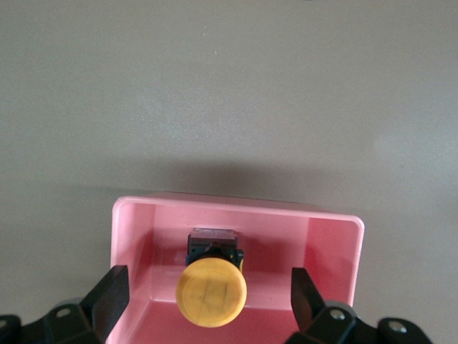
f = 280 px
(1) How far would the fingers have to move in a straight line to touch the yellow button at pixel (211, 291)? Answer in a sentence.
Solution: Right now, the yellow button at pixel (211, 291) is 1.8 cm from the gripper tips.
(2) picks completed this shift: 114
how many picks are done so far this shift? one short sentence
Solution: 114 picks have been completed this shift.
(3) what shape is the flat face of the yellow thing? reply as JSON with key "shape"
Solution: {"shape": "circle"}
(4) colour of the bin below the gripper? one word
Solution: Pink
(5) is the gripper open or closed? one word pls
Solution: Open
